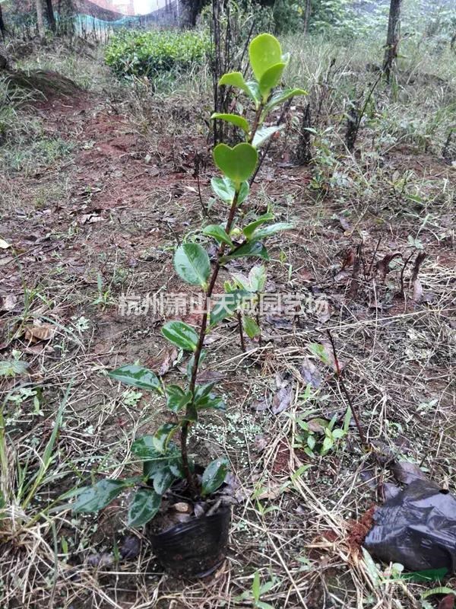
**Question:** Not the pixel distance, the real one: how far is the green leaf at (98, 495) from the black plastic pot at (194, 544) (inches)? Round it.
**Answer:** 5 in.

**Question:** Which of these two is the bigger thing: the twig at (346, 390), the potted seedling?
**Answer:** The potted seedling.

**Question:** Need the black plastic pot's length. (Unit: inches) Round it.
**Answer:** 4 in.

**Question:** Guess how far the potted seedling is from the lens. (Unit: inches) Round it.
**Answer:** 22 in.

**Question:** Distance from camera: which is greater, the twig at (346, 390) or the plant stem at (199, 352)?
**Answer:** The twig.

